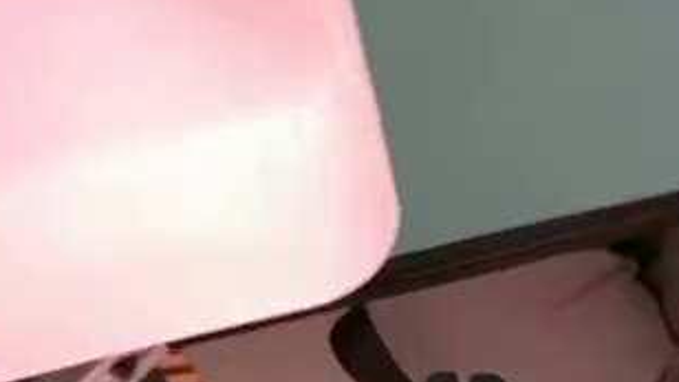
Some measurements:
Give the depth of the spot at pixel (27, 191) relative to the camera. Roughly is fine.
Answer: Looks like 17cm.
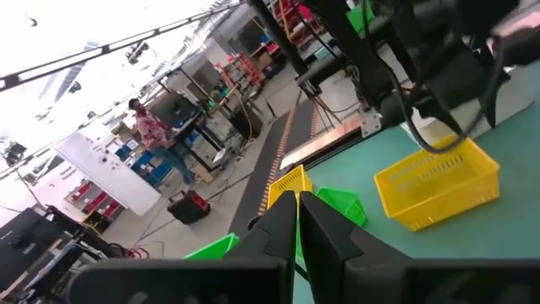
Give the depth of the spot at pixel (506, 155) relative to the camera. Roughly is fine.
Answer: Looks like 40cm.
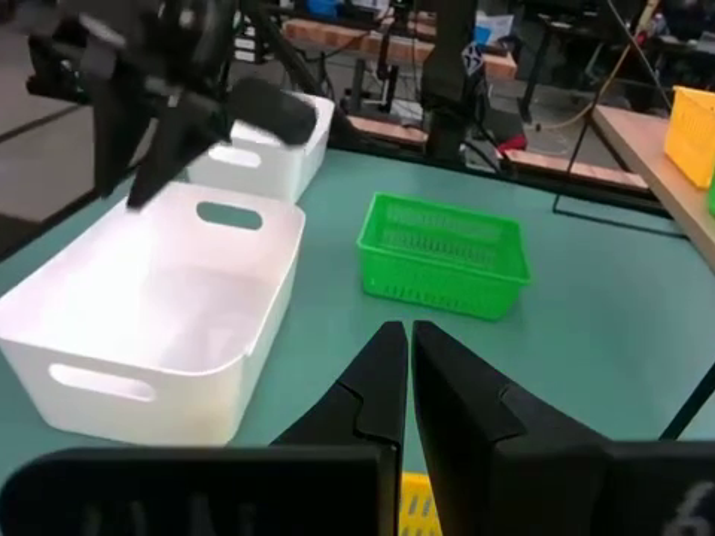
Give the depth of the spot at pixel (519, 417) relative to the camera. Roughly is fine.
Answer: Looks like 7cm.
